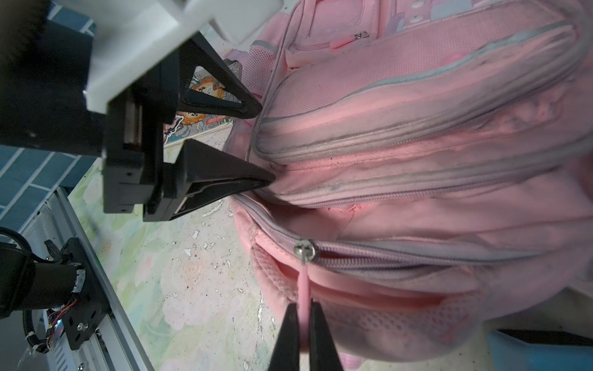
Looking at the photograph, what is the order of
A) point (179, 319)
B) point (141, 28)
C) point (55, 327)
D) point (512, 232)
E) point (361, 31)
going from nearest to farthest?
1. point (141, 28)
2. point (512, 232)
3. point (361, 31)
4. point (179, 319)
5. point (55, 327)

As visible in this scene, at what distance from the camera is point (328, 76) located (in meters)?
0.171

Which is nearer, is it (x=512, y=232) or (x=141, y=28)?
(x=141, y=28)

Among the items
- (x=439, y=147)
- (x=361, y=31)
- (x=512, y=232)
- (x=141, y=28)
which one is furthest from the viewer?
(x=361, y=31)

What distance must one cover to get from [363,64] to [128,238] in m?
0.441

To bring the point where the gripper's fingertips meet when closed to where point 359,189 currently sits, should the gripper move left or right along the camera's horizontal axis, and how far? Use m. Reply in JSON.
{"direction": "right", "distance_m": 0.037}

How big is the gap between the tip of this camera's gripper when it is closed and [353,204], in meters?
0.075

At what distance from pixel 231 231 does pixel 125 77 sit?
236 mm

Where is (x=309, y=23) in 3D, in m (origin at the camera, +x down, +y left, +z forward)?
(-0.197, -0.010, 0.258)

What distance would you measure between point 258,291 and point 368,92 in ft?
0.742

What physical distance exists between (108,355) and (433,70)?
0.493 meters

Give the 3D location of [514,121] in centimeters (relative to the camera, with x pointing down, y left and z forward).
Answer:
(-3.8, -11.8, 11.6)

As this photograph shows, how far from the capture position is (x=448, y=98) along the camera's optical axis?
12.0 centimetres

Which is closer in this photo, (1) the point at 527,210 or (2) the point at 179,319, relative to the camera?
(1) the point at 527,210

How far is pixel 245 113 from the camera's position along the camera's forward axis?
17.3 centimetres

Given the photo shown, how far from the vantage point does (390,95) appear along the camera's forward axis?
13.5 cm

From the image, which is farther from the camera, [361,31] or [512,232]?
[361,31]

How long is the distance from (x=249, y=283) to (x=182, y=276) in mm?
114

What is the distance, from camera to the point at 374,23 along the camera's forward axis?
22.2cm

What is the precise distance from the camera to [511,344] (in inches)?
5.55

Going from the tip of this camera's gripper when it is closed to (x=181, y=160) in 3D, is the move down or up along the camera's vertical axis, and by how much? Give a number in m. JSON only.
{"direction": "up", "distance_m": 0.068}

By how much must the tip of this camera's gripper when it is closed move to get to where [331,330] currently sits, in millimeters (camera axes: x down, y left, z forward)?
(10, -15, 4)

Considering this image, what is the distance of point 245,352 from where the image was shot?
232mm

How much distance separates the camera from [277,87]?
193 mm

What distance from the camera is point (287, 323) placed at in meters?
0.079

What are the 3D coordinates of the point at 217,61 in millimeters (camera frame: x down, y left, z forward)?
(-80, 54, 135)

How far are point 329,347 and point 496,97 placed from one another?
0.469 feet
